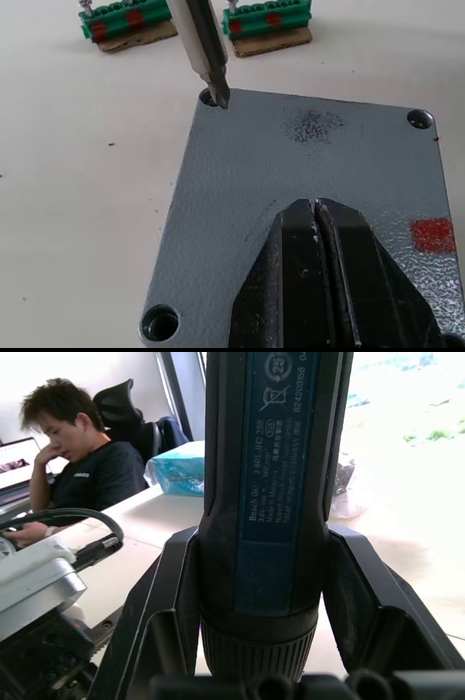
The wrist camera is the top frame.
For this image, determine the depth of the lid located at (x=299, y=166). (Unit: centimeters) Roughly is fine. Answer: 12 cm or so.
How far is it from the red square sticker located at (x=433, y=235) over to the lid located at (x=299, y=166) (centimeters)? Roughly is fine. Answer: About 4 cm apart.
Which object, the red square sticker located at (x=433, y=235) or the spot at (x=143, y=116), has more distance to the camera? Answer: The spot at (x=143, y=116), I'd say.
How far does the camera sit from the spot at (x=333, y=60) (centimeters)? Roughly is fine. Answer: It's about 22 cm away.
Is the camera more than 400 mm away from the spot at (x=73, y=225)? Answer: No
